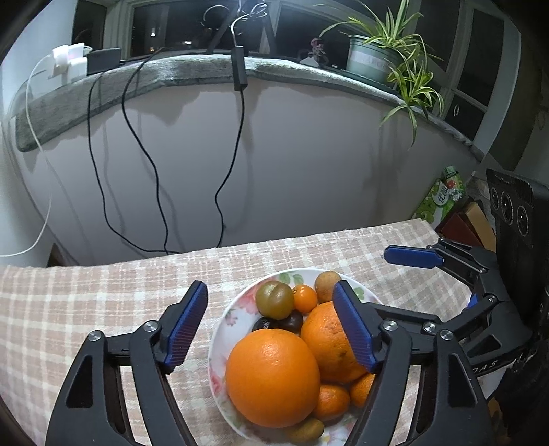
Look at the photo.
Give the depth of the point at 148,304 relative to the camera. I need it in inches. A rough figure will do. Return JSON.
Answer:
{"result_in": 7}
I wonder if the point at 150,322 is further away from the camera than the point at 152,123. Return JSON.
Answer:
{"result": false}
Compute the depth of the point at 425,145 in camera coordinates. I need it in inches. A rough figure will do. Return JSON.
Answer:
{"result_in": 18}
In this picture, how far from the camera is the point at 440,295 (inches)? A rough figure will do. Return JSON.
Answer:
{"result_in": 9}
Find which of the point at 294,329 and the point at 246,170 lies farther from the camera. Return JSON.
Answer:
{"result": "point at 246,170"}
